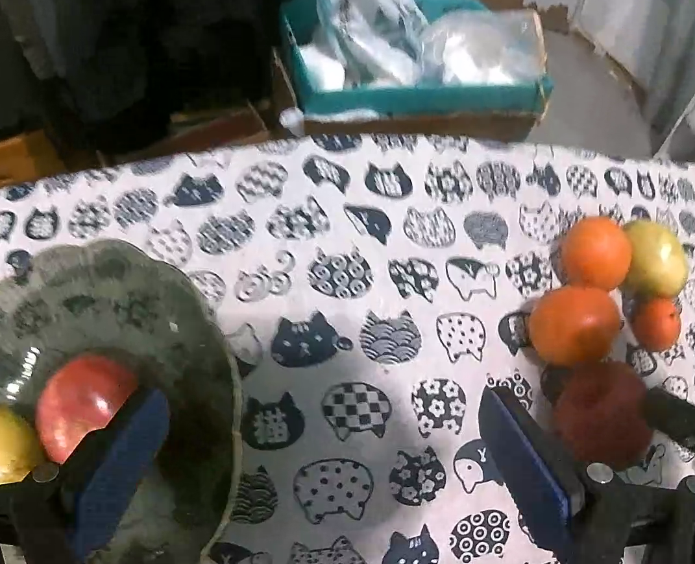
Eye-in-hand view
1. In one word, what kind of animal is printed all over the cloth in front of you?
Cats
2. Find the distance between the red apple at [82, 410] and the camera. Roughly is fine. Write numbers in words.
six inches
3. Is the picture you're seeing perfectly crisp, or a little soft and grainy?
A little soft and grainy
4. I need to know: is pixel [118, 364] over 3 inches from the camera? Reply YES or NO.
YES
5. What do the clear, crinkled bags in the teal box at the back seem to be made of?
Thin, see-through plastic
